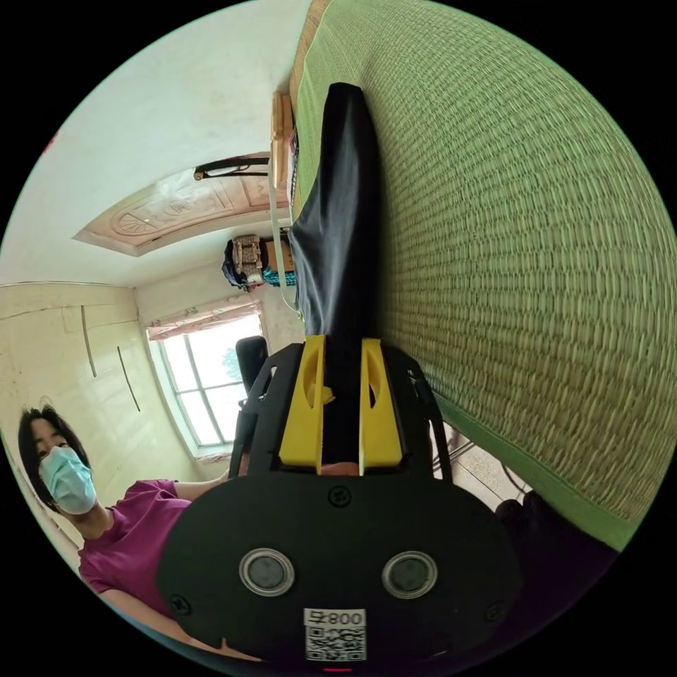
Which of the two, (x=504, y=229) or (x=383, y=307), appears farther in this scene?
(x=383, y=307)

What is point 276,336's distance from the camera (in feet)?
11.984

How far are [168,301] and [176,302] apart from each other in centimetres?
20.4

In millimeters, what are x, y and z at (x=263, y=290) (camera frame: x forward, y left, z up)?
(3376, 1462, 959)

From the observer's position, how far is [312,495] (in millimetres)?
44

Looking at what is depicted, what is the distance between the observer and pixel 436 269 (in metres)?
0.128

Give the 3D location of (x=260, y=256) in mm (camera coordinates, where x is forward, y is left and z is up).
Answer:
(2439, 1140, 1197)

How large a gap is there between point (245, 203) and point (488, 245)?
246.5cm

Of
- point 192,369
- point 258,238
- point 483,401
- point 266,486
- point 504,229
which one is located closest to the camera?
point 266,486

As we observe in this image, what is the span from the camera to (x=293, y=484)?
1.83 inches

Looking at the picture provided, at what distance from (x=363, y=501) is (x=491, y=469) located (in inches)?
45.40

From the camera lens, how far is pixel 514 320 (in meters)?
0.077

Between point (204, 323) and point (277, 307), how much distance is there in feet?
4.824

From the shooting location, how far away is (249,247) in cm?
231.2

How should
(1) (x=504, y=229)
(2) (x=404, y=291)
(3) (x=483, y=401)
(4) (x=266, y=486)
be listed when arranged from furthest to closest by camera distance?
(2) (x=404, y=291) > (3) (x=483, y=401) > (1) (x=504, y=229) > (4) (x=266, y=486)

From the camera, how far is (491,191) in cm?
6.8

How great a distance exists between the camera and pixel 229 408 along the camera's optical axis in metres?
3.962

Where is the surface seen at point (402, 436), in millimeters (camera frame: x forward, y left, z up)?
(66, -22, -34)

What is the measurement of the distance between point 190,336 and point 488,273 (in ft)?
15.104

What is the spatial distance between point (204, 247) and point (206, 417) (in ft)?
12.267

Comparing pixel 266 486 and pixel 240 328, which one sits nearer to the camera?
pixel 266 486

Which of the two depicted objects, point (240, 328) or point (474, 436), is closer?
point (474, 436)

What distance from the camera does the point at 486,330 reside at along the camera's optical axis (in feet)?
0.315
